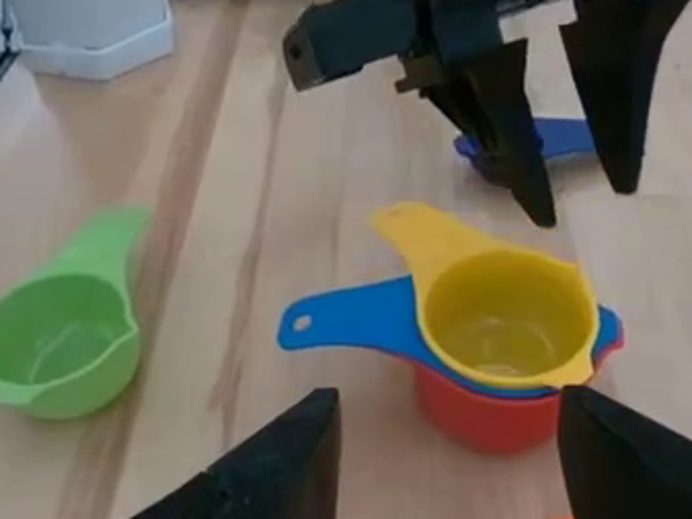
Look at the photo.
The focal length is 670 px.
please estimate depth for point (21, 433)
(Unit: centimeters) 31.5 cm
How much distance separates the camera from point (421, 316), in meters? 0.272 m
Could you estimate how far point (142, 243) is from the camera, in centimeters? 40.4 cm
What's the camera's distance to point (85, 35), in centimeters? 52.0 cm
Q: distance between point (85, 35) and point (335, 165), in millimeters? 228 mm
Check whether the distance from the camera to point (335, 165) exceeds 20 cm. yes
